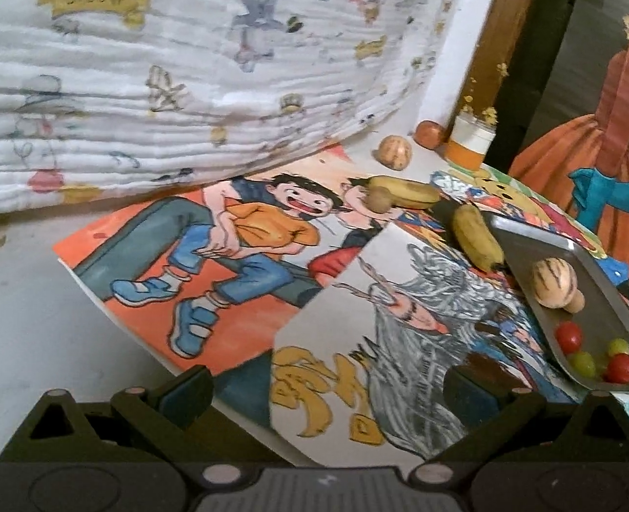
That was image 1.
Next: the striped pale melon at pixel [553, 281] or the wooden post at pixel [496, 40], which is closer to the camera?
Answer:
the striped pale melon
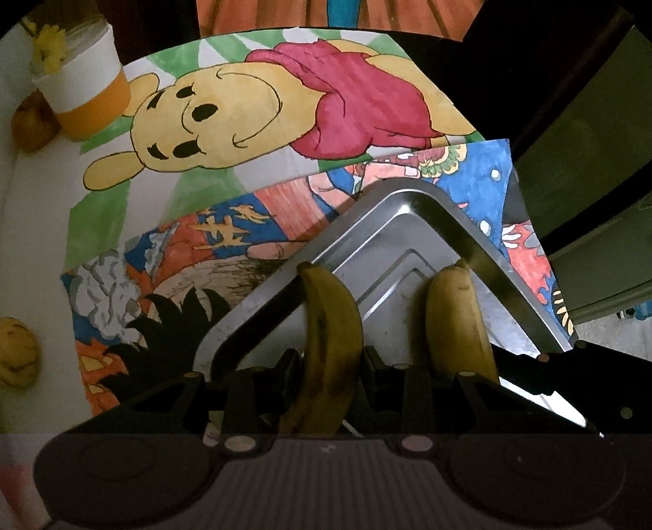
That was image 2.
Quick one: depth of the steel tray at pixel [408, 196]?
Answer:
0.195 meters or so.
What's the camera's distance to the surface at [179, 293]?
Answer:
Somewhere near 0.172 meters.
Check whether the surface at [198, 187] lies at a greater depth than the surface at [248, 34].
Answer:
no
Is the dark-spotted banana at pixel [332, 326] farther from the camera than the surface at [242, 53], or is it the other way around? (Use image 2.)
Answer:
The surface at [242, 53], by depth.
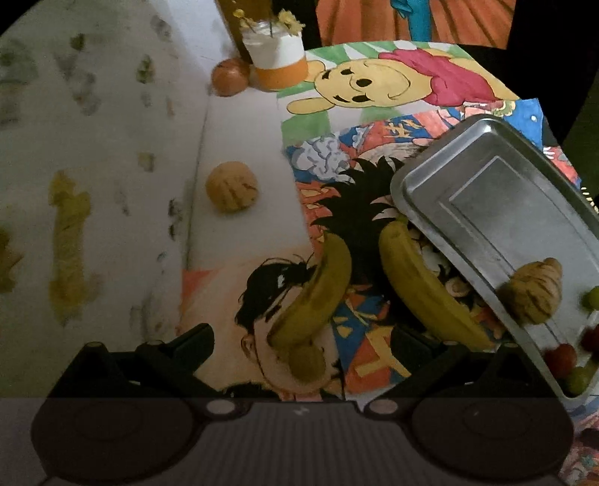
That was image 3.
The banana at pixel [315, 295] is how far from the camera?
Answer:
It's 0.204 meters away.
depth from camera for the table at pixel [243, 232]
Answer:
I'd estimate 0.274 meters.
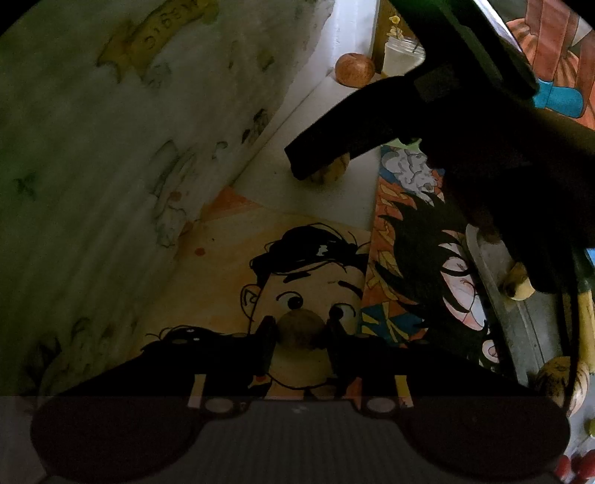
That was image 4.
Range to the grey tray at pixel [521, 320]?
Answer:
Around 0.176 meters.
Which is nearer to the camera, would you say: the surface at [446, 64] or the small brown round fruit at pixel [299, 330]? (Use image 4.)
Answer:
Pretty sure it's the surface at [446, 64].
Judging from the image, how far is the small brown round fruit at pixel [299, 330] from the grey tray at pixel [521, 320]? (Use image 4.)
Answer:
It's about 0.193 meters.
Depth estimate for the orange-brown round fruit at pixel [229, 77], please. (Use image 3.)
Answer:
Maybe 0.351 meters.
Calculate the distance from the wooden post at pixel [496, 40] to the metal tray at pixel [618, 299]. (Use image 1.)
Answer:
Around 0.575 meters.
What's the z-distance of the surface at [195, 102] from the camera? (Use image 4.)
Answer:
Estimated at 0.111 meters.
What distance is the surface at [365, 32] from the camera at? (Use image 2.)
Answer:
Roughly 0.294 meters.
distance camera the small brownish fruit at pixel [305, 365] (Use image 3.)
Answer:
The small brownish fruit at pixel [305, 365] sits about 0.195 meters away.
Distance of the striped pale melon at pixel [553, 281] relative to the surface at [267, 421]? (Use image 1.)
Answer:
About 0.289 meters.
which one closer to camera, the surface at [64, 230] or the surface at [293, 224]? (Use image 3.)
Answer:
The surface at [64, 230] is in front.
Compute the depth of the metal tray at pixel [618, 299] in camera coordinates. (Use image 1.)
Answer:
Estimated at 0.346 meters.
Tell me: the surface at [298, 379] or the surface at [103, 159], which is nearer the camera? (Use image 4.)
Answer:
I'd say the surface at [103, 159].
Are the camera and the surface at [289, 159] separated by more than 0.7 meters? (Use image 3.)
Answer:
no
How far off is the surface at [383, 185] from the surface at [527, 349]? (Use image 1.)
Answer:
Roughly 0.226 meters.
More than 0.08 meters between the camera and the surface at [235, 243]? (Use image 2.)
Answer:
yes
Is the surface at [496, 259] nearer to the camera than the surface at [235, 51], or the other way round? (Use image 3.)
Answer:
The surface at [496, 259] sits closer.
